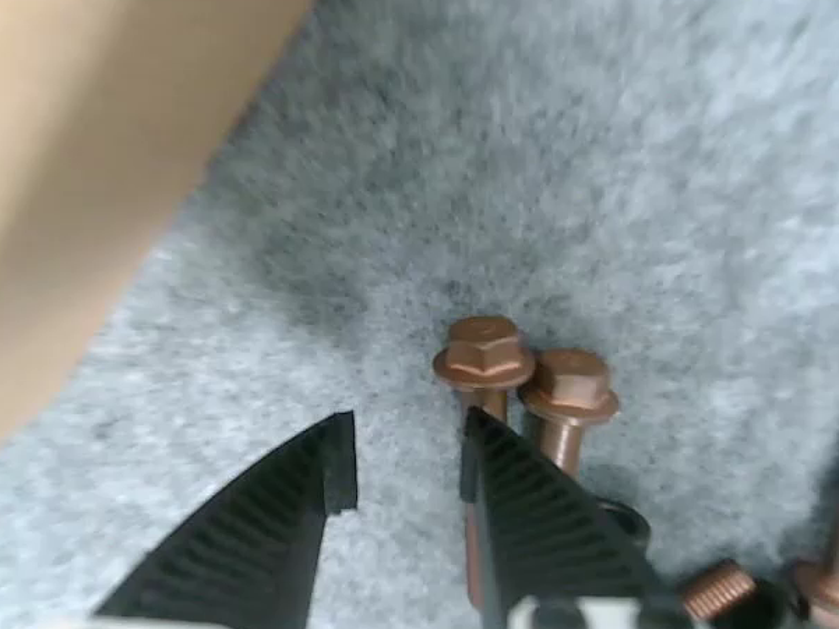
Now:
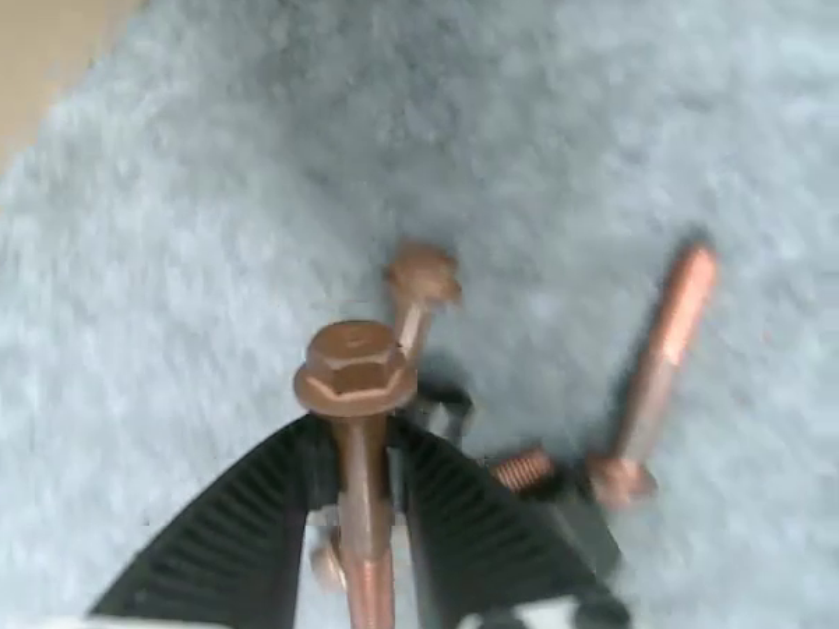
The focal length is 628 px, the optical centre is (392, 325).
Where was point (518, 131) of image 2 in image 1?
[675, 207]
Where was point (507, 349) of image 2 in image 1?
[684, 452]
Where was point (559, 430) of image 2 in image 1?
[755, 537]
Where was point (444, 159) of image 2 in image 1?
[590, 249]
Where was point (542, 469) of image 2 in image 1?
[738, 587]
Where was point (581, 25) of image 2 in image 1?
[740, 79]
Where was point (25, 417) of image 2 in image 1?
hidden
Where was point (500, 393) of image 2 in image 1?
[680, 503]
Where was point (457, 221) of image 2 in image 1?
[610, 315]
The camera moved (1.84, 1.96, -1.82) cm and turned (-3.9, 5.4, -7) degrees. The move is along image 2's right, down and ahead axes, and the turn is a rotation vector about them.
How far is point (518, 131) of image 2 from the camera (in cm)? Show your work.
Same point in image 1: (675, 207)
Lens distortion: small
With the camera's turn undone = (675, 207) rotated by (3.9, -5.4, 7) degrees = (624, 199)
Shift in x = 624 - 518 = 106 px
Pixels from centre = 624 - 392 = 232 px
Depth = (focal length × move right - pixels from centre × move ahead) / shift = (628 × 1.84 - 232 × (-1.82)) / 106 = (1155.52 - (-422.24)) / 106 = 1577.76 / 106 = 14.9 cm
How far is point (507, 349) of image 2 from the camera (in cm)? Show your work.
Same point in image 1: (684, 452)
Lens distortion: small
With the camera's turn undone = (684, 452) rotated by (3.9, -5.4, 7) degrees = (598, 434)
Shift in x = 598 - 507 = 91 px
Pixels from centre = 598 - 392 = 206 px
Depth = (focal length × move right - pixels from centre × move ahead) / shift = (628 × 1.84 - 206 × (-1.82)) / 91 = (1155.52 - (-374.92)) / 91 = 1530.44 / 91 = 16.8 cm
